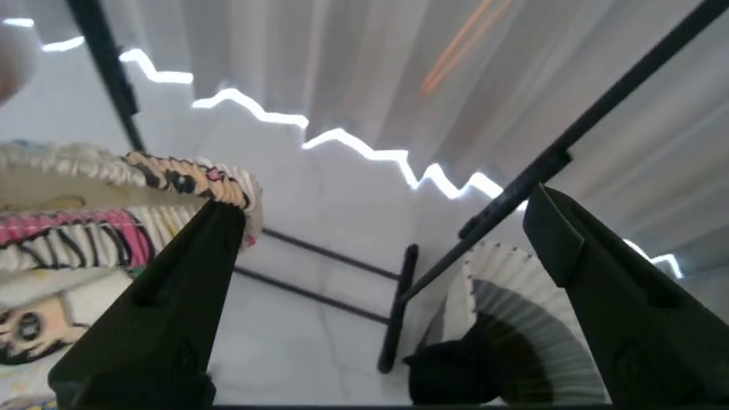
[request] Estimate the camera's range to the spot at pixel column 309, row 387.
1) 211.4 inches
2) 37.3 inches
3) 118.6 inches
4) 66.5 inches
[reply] 2
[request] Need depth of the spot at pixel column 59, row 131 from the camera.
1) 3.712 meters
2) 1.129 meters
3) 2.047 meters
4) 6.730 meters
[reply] 2
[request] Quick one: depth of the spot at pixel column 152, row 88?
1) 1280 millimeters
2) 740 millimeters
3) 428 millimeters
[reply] 1
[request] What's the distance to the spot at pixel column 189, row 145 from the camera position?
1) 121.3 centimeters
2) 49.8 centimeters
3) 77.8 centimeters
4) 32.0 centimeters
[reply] 1
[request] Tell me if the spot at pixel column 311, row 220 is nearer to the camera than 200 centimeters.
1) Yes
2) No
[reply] 1
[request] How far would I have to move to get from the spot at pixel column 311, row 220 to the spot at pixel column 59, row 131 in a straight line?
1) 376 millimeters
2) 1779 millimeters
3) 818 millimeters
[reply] 3
